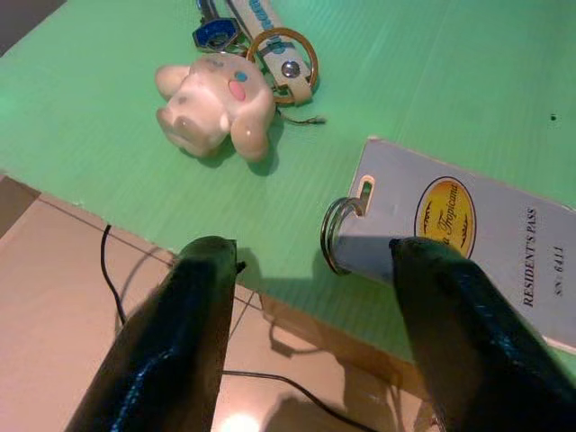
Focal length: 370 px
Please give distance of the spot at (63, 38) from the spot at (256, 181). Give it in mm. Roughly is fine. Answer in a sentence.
A straight line from the spot at (63, 38) to the spot at (256, 181) would be 111 millimetres long.

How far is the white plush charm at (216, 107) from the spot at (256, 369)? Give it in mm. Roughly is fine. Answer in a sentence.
The 3D distance between the white plush charm at (216, 107) and the spot at (256, 369) comes to 553 millimetres.

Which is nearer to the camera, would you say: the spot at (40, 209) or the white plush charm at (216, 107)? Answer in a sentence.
Checking the spot at (40, 209) against the white plush charm at (216, 107), the one with less depth is the white plush charm at (216, 107).

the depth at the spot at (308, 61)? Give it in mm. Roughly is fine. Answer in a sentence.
From where the picture was taken, the spot at (308, 61) is about 151 millimetres away.

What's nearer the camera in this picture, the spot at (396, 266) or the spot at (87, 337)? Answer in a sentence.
Between the spot at (396, 266) and the spot at (87, 337), the lens is nearest to the spot at (396, 266).

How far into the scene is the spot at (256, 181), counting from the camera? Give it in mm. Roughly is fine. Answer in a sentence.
The photo places the spot at (256, 181) at a depth of 130 millimetres.

